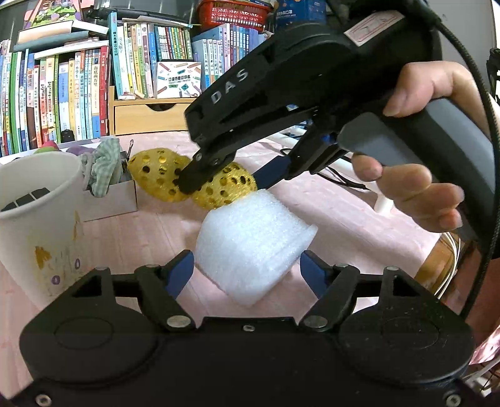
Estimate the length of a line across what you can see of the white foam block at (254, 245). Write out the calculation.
Actual span ≈ 6.2 cm
Edges: (212, 210), (286, 272)
Span in pixels = √((286 − 212)² + (272 − 210)²) = 97 px
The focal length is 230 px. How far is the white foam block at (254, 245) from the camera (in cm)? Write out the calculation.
Depth = focal length × actual span / span in pixels = 230 × 6.2 / 97 = 14.7 cm
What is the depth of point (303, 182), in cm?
34.2
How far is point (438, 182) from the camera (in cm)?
8.5
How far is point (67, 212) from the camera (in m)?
0.084
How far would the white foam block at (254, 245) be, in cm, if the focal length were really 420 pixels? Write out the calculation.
Depth = focal length × actual span / span in pixels = 420 × 6.2 / 97 = 26.8 cm
